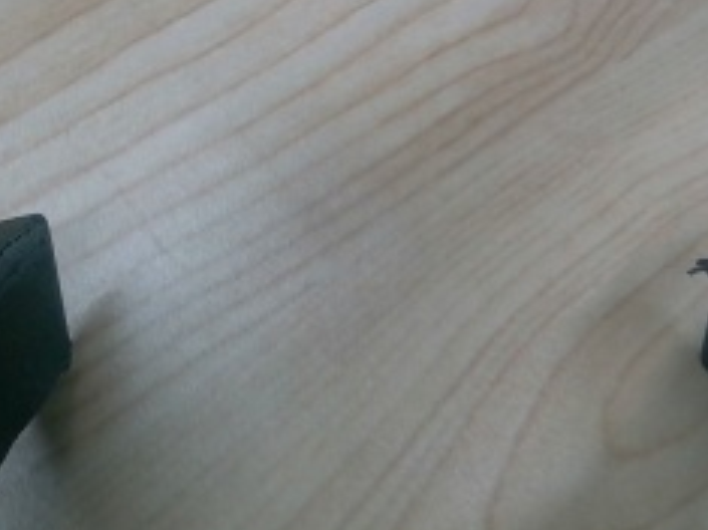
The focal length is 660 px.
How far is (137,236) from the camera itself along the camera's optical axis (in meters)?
0.10

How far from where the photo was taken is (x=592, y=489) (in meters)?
0.09

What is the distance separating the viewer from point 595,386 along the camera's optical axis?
0.318 ft

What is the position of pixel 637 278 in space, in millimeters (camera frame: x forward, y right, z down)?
(104, 44, 2)

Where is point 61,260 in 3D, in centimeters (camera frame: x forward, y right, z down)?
(10.2, -4.6, -0.1)

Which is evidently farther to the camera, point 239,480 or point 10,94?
point 10,94

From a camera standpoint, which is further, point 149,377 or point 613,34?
point 613,34

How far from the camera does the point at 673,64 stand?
11.9cm

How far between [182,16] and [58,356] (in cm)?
6.6

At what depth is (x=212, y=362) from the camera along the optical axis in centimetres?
9.7

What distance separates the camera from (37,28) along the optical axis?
0.386 ft

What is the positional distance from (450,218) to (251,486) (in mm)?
51

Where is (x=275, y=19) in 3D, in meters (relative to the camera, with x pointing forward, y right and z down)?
(0.120, -0.015, -0.045)

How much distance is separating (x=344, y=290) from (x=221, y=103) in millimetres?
40

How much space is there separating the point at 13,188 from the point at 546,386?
90 millimetres

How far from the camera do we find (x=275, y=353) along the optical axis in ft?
0.32

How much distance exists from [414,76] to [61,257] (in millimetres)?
67

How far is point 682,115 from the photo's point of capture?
11.5 cm

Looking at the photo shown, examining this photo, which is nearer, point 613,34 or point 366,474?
point 366,474

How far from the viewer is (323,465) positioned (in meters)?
0.09
